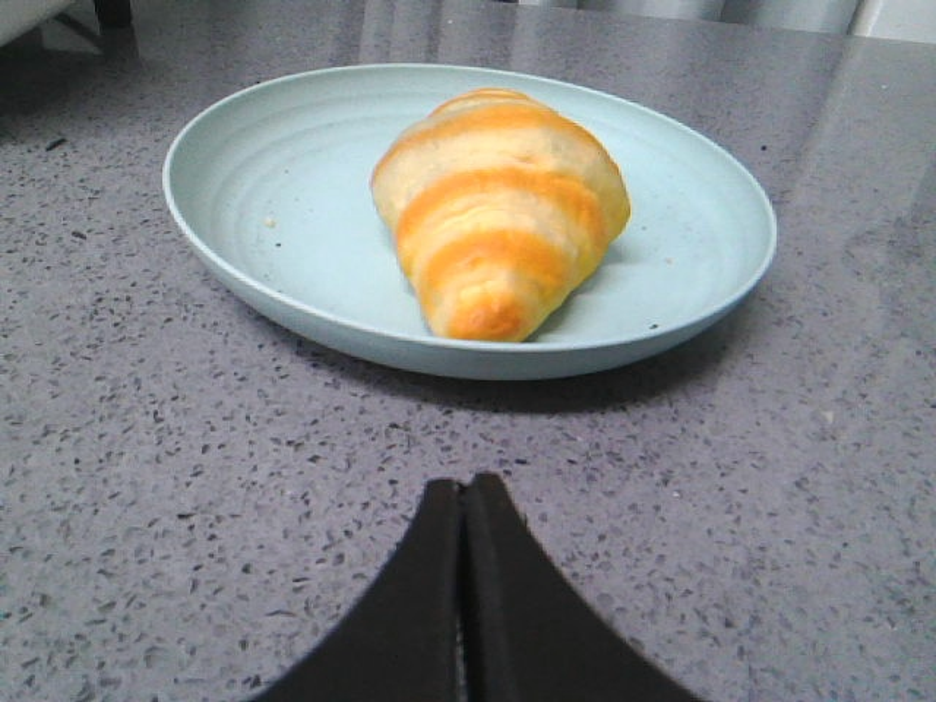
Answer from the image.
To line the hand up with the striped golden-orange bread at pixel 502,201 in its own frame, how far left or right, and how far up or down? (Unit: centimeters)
It's 0.9 centimeters right and 3.5 centimeters up in the gripper's frame.
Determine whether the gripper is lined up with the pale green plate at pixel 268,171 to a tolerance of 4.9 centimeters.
no
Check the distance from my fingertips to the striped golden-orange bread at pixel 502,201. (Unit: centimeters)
approx 11.4 centimeters
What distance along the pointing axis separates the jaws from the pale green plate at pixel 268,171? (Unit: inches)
7.2 inches in the pointing direction.
